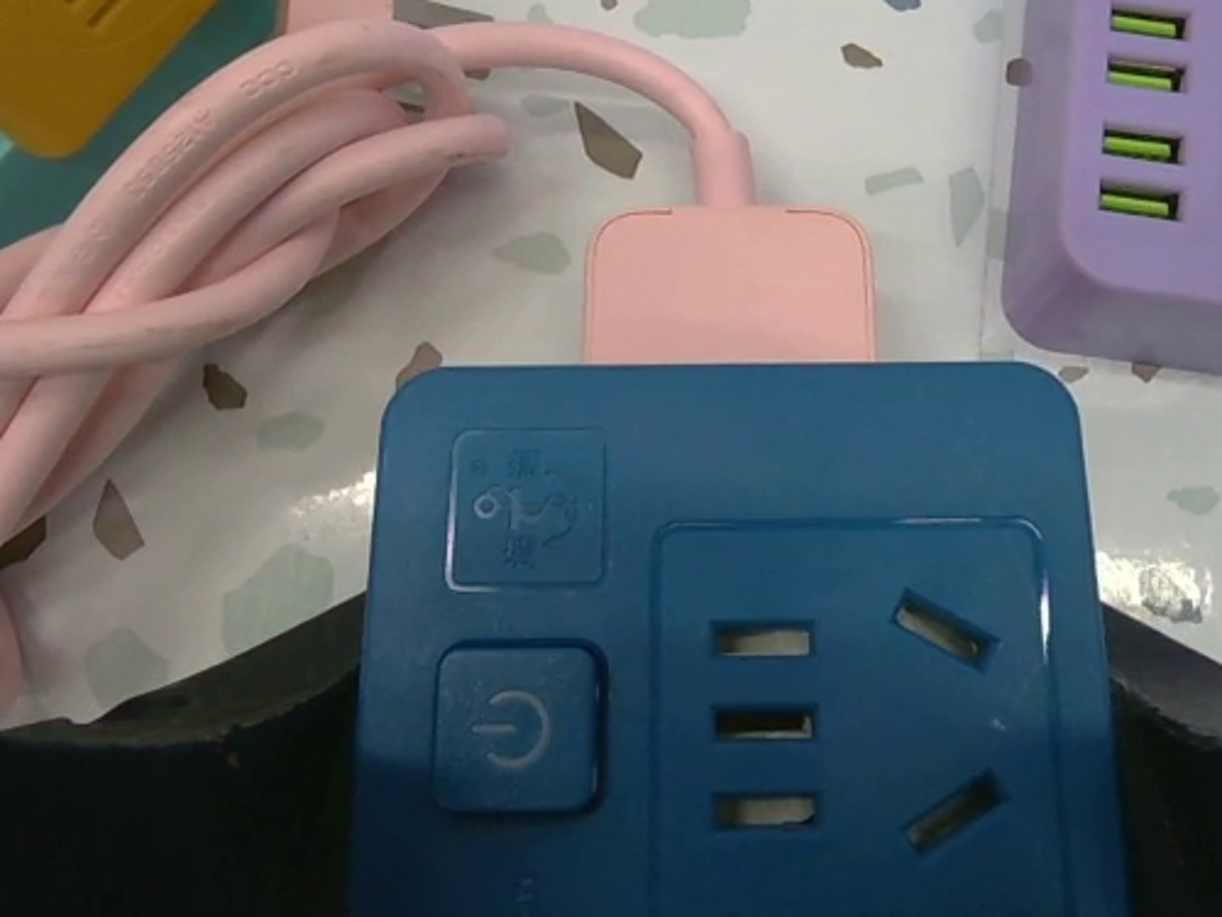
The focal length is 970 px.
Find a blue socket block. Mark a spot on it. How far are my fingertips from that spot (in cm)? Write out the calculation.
Where the fingertips would meet: pixel (731, 531), depth ≈ 14.9 cm
Blue socket block: pixel (727, 671), depth ≈ 8.1 cm
Ahead = object depth − fingertip depth = 8.1 − 14.9 = -6.8 cm
Right of the fingertips ≈ 0.0 cm
Down from the fingertips ≈ 0.4 cm
Straight-line distance = √(ahead² + right² + down²) = √((-6.8)² + 0.0² + 0.4²) = 6.8 cm
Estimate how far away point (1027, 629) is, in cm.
8.4
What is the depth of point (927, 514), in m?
0.087
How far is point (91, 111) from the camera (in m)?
0.144
